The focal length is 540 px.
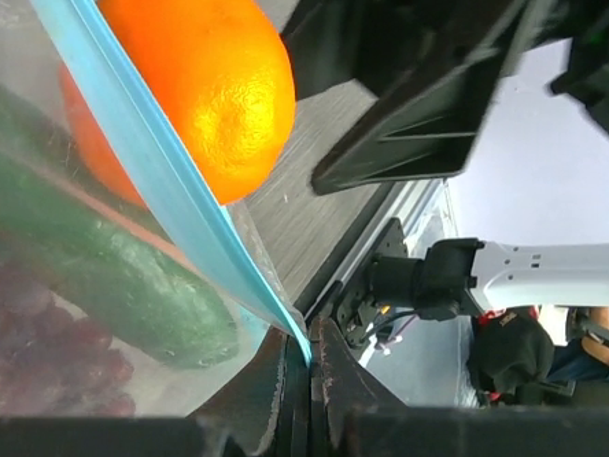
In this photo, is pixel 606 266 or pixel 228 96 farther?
pixel 606 266

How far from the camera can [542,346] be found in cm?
89.3

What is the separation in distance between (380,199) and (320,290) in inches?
7.08

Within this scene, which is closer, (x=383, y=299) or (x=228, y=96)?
(x=228, y=96)

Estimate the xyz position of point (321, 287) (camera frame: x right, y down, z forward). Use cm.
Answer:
(1.9, 6.6, 59.8)

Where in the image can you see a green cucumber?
(84, 253)

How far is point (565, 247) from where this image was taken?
0.526 metres

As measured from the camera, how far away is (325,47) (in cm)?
28.1

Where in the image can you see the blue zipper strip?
[166, 184]

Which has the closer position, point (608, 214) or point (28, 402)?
point (28, 402)

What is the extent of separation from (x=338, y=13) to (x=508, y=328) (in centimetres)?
80.0

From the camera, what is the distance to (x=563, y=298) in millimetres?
520

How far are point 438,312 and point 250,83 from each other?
0.477 meters

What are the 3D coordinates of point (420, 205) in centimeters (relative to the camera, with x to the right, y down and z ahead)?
(17.6, -3.5, 81.8)

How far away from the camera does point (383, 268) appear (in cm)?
66.3

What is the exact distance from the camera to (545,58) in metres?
0.723

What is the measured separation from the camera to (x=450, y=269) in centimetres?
59.5

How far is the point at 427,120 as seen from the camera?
0.792ft

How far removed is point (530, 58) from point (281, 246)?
1.509ft
